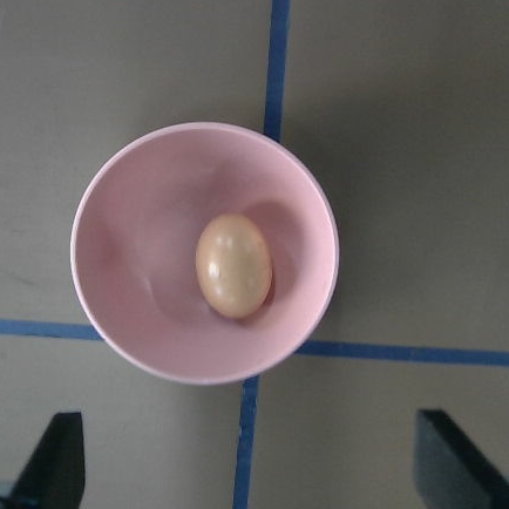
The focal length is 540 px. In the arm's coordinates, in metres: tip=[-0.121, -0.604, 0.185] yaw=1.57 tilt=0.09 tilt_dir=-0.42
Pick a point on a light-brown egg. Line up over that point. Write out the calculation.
Light-brown egg: pixel (232, 257)
Where the gripper would land: (235, 290)
Offset right in the picture ≈ -0.001 m
Offset up in the picture ≈ 0.017 m
Picture right, in the arm's axes = (cos(yaw), sin(yaw)) = (cos(1.57), sin(1.57)) = (0.001, 1.000)
Picture up, in the arm's axes = (-sin(yaw), cos(yaw)) = (-1.000, 0.001)
Move = offset right · picture right + offset up · picture up = -0.001 · (0.001, 1.000) + 0.017 · (-1.000, 0.001) = (-0.017, -0.001) m
Goal = tip + move = (-0.121, -0.604) + (-0.017, -0.001) = (-0.138, -0.605) m
Distance to move = √((-0.017)² + (-0.001)²) = 0.017 m
Lined up to begin with (within 0.02 m)? 0.017 < 0.02, so yes
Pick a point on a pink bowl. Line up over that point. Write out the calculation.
Pink bowl: pixel (147, 207)
Where the gripper would land: (235, 290)
Offset right in the picture ≈ -0.050 m
Offset up in the picture ≈ 0.042 m
Picture right, in the arm's axes = (cos(yaw), sin(yaw)) = (cos(1.57), sin(1.57)) = (0.001, 1.000)
Picture up, in the arm's axes = (-sin(yaw), cos(yaw)) = (-1.000, 0.001)
Move = offset right · picture right + offset up · picture up = -0.050 · (0.001, 1.000) + 0.042 · (-1.000, 0.001) = (-0.042, -0.050) m
Goal = tip + move = (-0.121, -0.604) + (-0.042, -0.050) = (-0.163, -0.654) m
Distance to move = √((-0.042)² + (-0.050)²) = 0.065 m
Lined up to begin with (within 0.02 m)? 0.065 ≥ 0.02, so no
